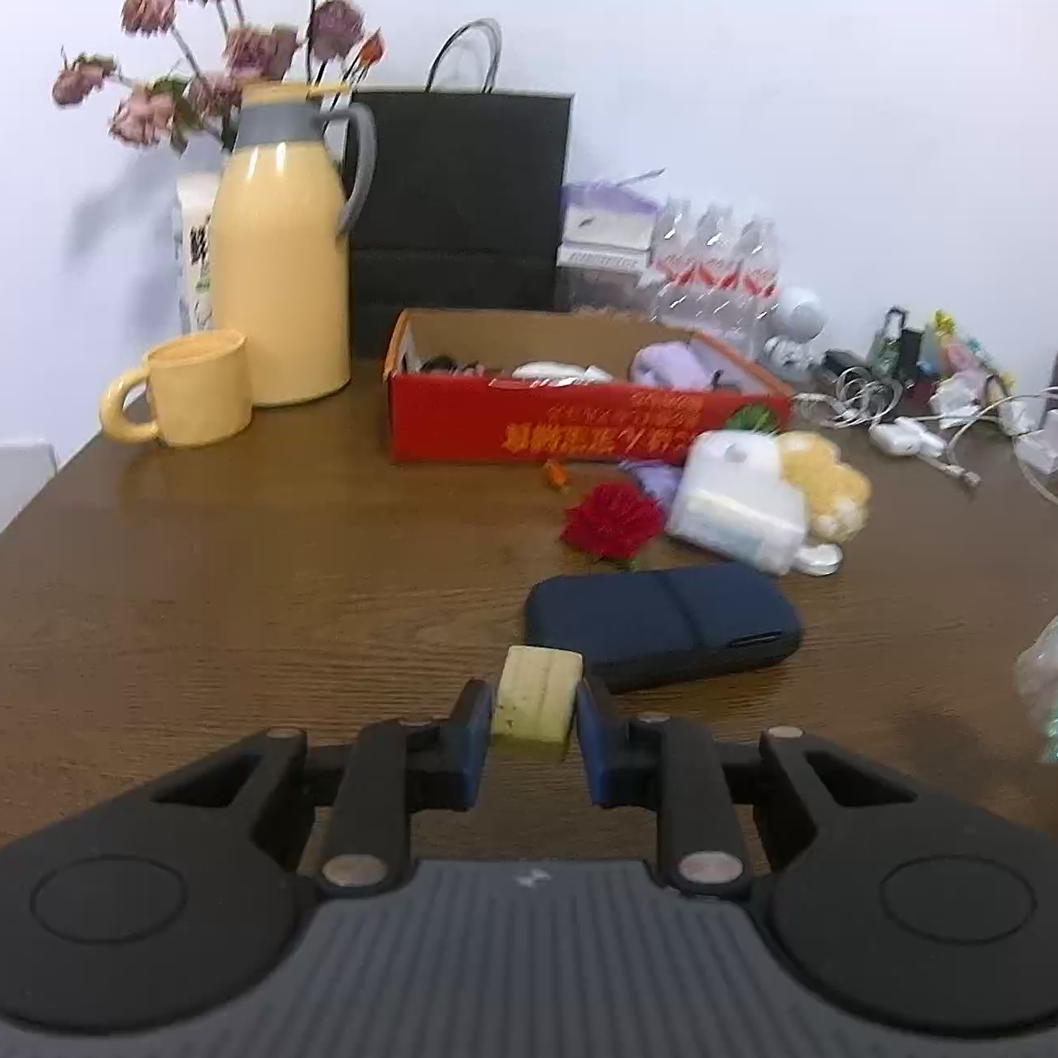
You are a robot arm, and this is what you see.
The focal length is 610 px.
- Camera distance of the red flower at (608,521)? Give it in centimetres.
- 35.8 centimetres.
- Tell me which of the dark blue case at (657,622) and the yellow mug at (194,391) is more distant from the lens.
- The yellow mug.
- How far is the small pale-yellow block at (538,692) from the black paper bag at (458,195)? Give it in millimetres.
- 617 millimetres.
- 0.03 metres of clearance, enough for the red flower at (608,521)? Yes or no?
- No.
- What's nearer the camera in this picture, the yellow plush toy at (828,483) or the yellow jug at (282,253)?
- The yellow plush toy.
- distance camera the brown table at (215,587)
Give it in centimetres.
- 31.2 centimetres.
